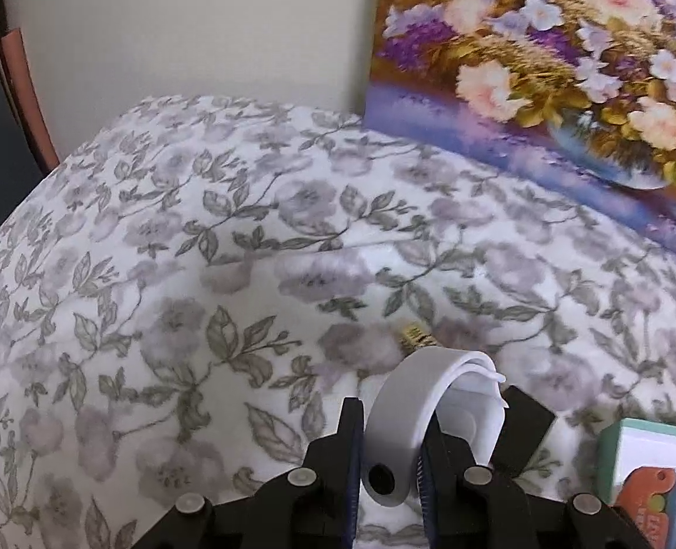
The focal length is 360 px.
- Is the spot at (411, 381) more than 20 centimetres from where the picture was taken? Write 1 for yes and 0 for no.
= 0
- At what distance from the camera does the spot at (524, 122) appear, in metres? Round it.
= 0.36
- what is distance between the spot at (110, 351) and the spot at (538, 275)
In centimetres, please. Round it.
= 39
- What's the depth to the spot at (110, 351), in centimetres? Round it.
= 27
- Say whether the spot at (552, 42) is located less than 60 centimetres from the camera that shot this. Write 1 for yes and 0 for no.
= 1
